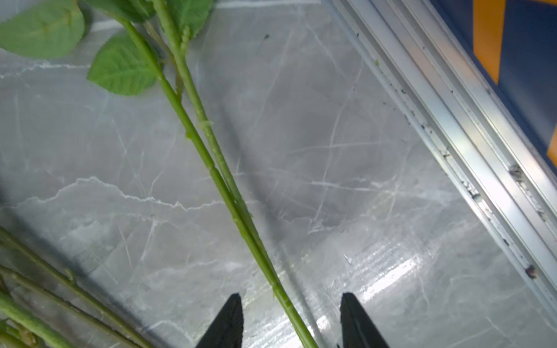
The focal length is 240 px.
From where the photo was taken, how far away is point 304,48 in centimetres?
13.3

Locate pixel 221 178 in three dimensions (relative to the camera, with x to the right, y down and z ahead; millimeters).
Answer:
(-34, 2, 146)

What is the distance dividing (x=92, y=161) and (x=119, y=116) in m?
0.036

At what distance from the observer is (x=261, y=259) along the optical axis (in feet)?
0.485

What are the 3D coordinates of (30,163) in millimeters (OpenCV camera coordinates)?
(-173, -7, 177)

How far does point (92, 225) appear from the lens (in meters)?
0.174

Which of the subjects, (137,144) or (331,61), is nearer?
(331,61)

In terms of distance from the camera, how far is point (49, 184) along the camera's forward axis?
0.579ft

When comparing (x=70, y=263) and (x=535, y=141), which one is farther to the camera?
(x=70, y=263)

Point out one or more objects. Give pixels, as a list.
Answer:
- aluminium rail [475,156]

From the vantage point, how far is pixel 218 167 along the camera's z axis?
148 millimetres

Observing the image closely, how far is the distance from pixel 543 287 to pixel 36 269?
1.101 feet

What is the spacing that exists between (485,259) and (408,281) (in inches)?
1.71

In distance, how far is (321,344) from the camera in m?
0.154

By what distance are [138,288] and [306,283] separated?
4.62 inches

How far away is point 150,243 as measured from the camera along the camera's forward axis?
167 mm

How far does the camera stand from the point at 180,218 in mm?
161
